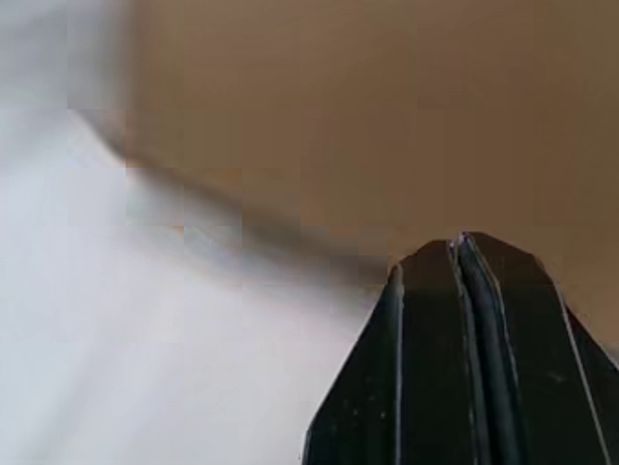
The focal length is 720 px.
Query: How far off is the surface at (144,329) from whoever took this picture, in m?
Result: The depth is 0.194 m.
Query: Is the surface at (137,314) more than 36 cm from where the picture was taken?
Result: no
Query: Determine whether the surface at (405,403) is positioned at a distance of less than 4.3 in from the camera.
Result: yes
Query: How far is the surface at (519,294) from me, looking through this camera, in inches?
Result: Somewhere near 2.8 in.
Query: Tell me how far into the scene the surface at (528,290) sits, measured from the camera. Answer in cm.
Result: I'd say 7.2 cm.
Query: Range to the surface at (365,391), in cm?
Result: The depth is 6.5 cm.
